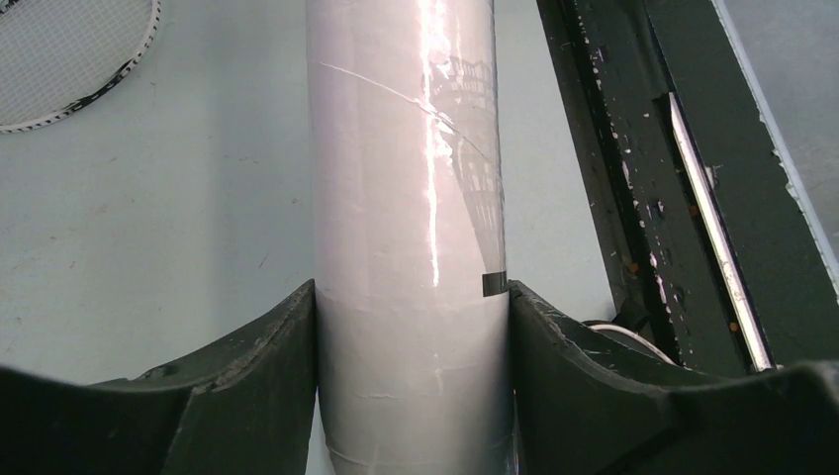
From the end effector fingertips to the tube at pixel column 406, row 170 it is 54mm.
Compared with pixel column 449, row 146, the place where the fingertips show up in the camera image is lower.
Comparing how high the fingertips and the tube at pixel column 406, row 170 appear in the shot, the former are lower.
